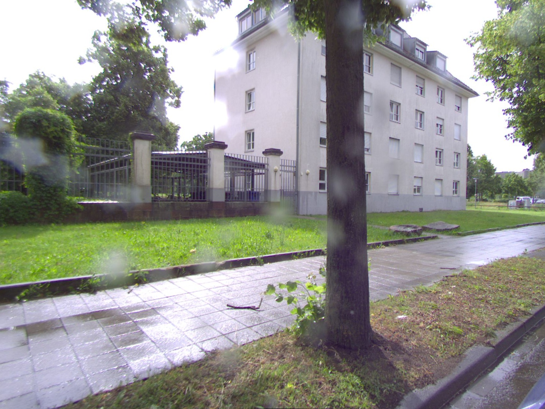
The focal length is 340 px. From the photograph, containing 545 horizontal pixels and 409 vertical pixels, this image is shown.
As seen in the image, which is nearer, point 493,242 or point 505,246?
point 505,246

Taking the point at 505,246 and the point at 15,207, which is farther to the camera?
the point at 15,207

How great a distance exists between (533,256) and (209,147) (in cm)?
1298

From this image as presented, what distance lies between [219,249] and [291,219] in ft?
29.9

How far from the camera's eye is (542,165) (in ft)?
183

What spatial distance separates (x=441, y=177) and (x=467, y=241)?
22.3 metres

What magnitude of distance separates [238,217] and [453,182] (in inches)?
968

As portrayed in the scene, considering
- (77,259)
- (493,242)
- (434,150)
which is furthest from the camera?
(434,150)

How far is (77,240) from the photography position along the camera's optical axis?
8.42 meters

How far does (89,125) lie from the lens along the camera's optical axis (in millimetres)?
28965

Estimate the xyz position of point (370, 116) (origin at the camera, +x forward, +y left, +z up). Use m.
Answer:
(2.96, -0.88, 0.75)

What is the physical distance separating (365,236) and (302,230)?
2.15 metres

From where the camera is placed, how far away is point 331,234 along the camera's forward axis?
1072 centimetres

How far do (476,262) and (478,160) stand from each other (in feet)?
224

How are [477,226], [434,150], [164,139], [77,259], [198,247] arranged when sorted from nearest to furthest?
[77,259] → [198,247] → [477,226] → [434,150] → [164,139]

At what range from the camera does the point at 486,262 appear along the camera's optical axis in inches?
274

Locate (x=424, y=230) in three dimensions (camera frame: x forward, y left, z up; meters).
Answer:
(11.61, -5.32, -0.87)

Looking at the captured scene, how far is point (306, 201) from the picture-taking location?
1975 centimetres

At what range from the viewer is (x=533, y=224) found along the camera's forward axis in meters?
17.8

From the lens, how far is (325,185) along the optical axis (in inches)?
822

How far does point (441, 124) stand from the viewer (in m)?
30.5

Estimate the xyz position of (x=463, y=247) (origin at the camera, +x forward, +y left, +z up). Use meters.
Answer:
(9.11, -5.27, -1.14)

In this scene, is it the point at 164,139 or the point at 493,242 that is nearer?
the point at 493,242
